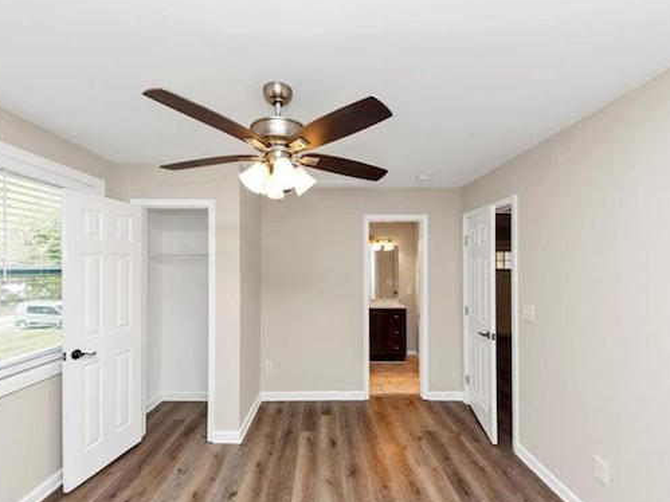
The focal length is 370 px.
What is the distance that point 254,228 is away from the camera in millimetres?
3848

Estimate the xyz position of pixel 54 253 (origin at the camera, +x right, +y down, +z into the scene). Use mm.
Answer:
(-1990, 17, 2534)

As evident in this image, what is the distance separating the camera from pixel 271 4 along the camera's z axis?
125 cm

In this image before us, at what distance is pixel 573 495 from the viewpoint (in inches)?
90.8

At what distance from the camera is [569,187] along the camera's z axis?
2.40m

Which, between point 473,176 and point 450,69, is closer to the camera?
point 450,69

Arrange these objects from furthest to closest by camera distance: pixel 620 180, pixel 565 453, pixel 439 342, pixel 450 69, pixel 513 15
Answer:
pixel 439 342, pixel 565 453, pixel 620 180, pixel 450 69, pixel 513 15

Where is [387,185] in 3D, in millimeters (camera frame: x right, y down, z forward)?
(575, -719, 4114)

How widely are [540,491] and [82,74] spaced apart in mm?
3628

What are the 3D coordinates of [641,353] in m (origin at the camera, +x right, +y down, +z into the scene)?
(1.53, 0.52, 1.88)

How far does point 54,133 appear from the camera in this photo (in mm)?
2432

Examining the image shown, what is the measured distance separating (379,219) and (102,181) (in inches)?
109

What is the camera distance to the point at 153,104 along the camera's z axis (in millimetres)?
1987

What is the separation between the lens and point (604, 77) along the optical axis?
1788 millimetres

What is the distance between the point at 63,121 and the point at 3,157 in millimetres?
391

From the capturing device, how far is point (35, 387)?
2.28 meters

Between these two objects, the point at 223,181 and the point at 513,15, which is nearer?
the point at 513,15

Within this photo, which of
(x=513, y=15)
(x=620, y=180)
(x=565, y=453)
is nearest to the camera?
(x=513, y=15)

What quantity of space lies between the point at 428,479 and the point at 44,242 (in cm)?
315

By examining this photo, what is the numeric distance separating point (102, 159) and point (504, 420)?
443 centimetres

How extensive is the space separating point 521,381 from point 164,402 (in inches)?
142

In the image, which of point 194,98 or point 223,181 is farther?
point 223,181

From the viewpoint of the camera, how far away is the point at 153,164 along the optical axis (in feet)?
10.3
